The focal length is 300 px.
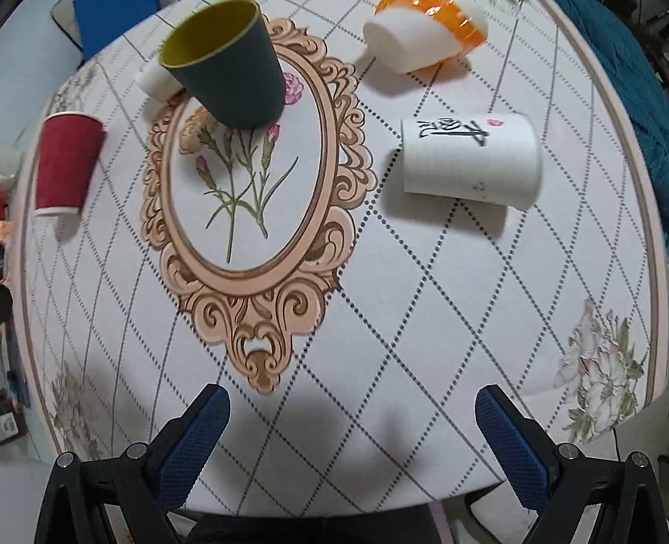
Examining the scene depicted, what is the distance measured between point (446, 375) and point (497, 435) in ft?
0.446

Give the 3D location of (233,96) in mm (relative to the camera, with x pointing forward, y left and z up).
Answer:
(181, 74, 129)

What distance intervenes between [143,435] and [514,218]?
0.424 m

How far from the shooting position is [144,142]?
0.829ft

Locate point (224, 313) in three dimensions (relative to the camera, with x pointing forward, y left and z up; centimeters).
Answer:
(23.3, 9.2, -3.3)

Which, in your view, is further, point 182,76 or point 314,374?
point 314,374

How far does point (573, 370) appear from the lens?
0.198 m

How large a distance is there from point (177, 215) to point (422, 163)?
210 millimetres

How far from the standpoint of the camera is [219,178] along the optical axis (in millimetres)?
240

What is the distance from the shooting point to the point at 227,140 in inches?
9.49

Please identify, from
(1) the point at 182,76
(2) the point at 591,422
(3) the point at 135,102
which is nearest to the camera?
(1) the point at 182,76

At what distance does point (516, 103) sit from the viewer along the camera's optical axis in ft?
0.712

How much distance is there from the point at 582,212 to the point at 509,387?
0.181 meters

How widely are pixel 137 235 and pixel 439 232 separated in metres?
0.279

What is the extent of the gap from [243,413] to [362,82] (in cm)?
31.2

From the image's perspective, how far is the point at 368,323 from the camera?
22.1 cm

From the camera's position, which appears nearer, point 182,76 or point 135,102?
point 182,76

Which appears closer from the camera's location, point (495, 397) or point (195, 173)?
point (495, 397)

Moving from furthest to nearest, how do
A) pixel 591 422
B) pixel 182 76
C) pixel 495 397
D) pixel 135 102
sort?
pixel 135 102 → pixel 591 422 → pixel 182 76 → pixel 495 397

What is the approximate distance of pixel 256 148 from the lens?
23.7 centimetres

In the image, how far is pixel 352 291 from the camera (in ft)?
0.733

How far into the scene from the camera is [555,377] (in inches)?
7.88

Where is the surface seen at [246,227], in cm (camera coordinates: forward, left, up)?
(23.4, 7.2, 3.7)
